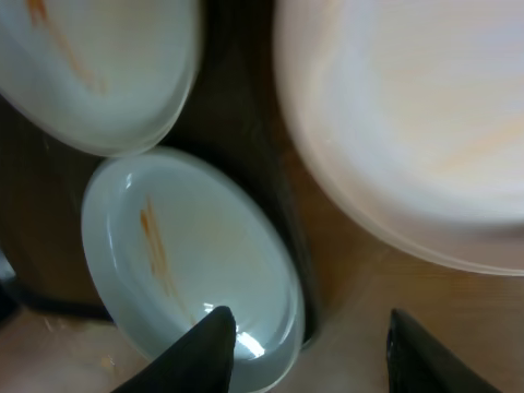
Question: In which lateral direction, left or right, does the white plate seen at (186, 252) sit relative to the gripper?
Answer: left

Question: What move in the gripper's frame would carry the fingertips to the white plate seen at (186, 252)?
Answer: left: 9.6 centimeters; down: 8.5 centimeters; forward: 16.0 centimeters

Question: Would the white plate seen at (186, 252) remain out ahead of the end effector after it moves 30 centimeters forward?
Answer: no

